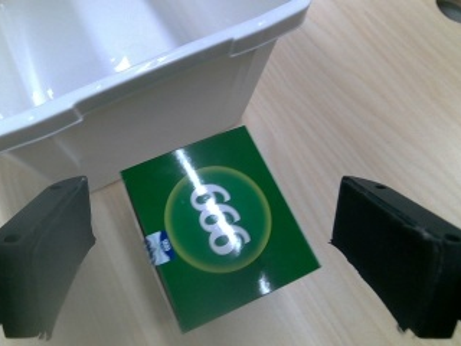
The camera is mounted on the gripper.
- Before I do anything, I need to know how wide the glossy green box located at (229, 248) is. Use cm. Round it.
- roughly 7 cm
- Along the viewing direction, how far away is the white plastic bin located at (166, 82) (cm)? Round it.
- Depth: 15 cm.
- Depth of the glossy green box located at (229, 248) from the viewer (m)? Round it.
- It's 0.15 m away.
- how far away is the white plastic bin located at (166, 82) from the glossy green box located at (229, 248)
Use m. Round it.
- I get 0.09 m.
